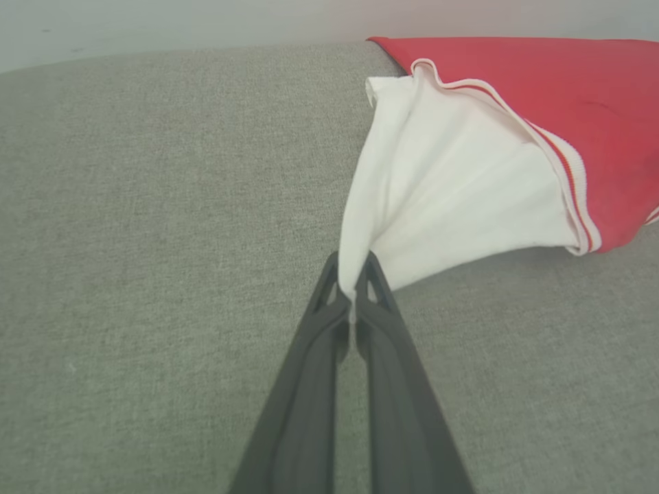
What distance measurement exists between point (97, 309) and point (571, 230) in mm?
231

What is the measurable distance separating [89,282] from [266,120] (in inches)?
5.56

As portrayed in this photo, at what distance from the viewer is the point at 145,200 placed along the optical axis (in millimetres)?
200

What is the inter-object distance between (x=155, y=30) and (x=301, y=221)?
1.372ft

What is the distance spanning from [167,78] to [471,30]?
0.415m

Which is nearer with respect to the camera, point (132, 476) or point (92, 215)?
point (132, 476)

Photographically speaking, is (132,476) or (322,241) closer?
(132,476)

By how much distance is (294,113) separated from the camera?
23.7cm

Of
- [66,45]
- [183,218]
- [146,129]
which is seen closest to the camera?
[183,218]

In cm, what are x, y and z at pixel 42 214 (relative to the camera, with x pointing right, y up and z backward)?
(-16.1, 1.8, -19.9)

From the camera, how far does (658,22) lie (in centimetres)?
47.2

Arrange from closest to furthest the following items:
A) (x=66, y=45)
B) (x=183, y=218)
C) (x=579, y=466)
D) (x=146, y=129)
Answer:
1. (x=579, y=466)
2. (x=183, y=218)
3. (x=146, y=129)
4. (x=66, y=45)

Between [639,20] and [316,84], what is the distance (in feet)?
2.030

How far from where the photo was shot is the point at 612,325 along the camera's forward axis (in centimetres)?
15.6

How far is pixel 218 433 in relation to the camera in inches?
5.56

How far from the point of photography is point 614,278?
168mm

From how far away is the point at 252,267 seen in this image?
175 mm

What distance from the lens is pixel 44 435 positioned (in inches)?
5.66

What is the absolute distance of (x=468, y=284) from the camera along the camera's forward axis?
168 mm

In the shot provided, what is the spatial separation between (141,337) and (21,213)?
0.376ft

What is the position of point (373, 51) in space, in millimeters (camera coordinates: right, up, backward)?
(38, 175, -290)

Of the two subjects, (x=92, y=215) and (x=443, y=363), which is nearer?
(x=443, y=363)

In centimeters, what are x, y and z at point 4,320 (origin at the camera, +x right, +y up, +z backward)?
(-15.4, -3.5, -16.8)
